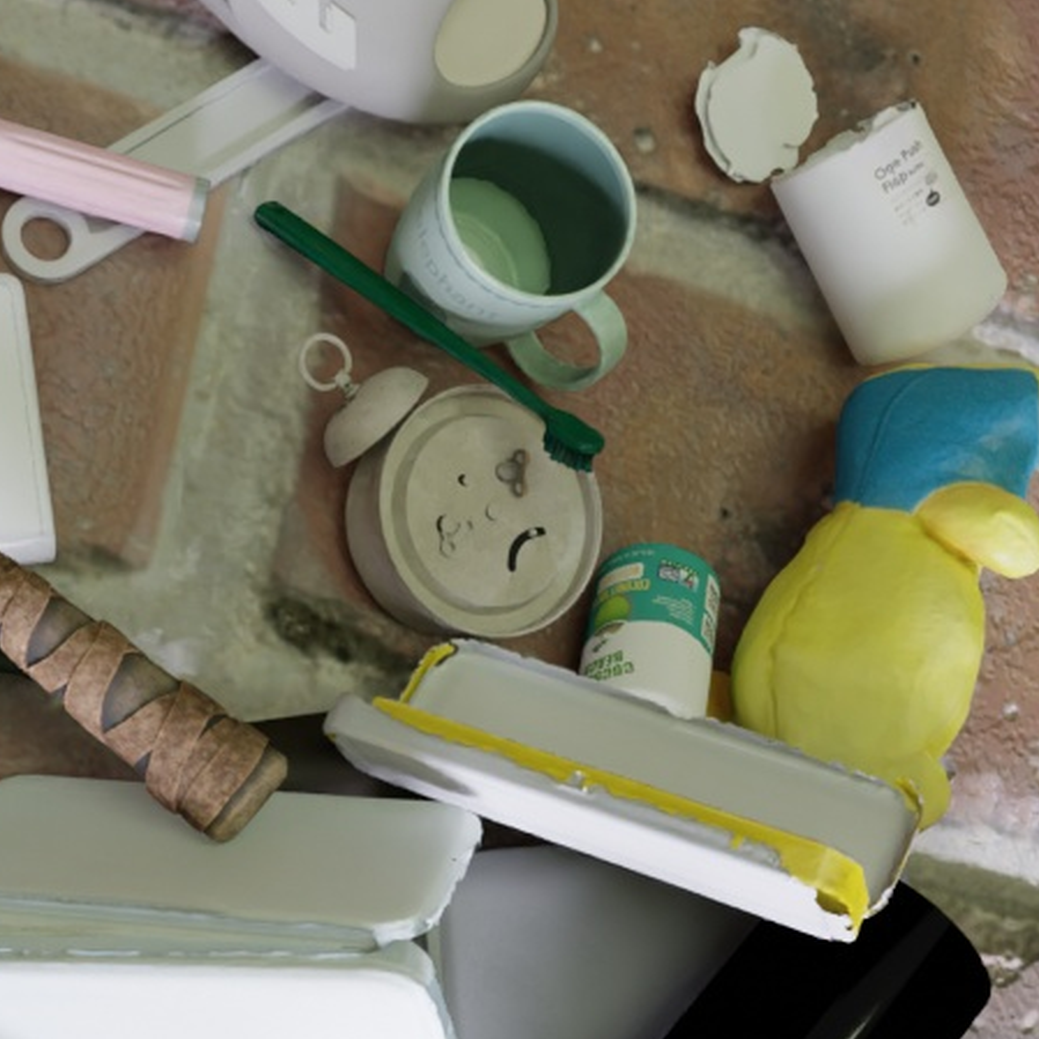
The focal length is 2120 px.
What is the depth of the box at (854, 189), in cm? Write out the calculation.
Edge pixels: (742, 29), (961, 337)
Actual span ≈ 17.1 cm
Apparent span = √((961 − 742)² + (337 − 29)²) = 378 px
Depth = focal length × actual span / apparent span = 2120 × 17.1 / 378 = 95.9 cm
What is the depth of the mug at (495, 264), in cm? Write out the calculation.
Edge pixels: (535, 100), (537, 385)
Actual span ≈ 11.8 cm
Apparent span = √((537 − 535)² + (385 − 100)²) = 285 px
Depth = focal length × actual span / apparent span = 2120 × 11.8 / 285 = 87.8 cm
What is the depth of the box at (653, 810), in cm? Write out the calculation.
Edge pixels: (339, 700), (888, 897)
Actual span ≈ 21.7 cm
Apparent span = √((888 − 339)² + (897 − 700)²) = 583 px
Depth = focal length × actual span / apparent span = 2120 × 21.7 / 583 = 78.9 cm
